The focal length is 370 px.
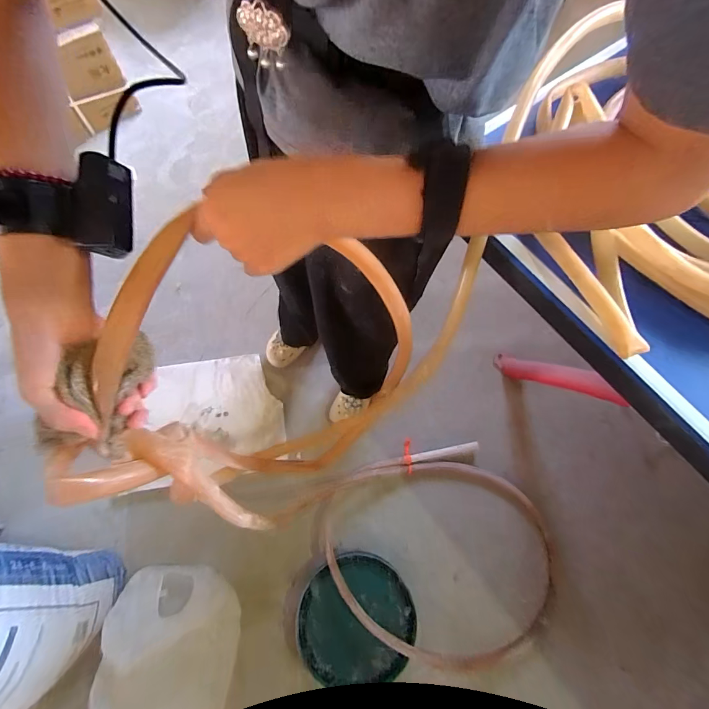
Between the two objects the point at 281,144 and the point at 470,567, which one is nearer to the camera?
the point at 281,144

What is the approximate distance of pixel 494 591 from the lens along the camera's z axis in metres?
0.978

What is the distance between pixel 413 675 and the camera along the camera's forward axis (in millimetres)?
878

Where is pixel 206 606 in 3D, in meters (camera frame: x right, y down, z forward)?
(-0.366, 0.621, 0.899)

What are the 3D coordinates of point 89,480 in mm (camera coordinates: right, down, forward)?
(-222, 106, 306)

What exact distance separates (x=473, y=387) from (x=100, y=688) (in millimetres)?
1226

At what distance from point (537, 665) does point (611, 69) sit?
1.252m

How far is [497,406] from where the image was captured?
47.10 inches

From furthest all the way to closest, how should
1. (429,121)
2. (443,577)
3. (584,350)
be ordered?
(443,577)
(584,350)
(429,121)

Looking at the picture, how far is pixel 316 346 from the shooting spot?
1.231 meters

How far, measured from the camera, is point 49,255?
0.266 metres

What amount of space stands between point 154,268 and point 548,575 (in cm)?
116.9

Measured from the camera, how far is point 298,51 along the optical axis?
290mm

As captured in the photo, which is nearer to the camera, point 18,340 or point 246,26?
point 246,26

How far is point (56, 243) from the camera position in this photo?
26.7 cm

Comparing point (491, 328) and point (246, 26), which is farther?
point (491, 328)

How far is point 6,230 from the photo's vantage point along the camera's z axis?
0.257 m

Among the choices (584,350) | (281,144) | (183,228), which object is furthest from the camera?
(584,350)

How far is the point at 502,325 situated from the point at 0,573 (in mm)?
1463

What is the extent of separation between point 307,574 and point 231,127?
71.17 inches

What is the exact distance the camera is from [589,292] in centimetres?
44.1

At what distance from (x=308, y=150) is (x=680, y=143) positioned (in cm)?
28.3

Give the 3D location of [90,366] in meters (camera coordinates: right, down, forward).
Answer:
(-0.198, 0.009, 0.274)
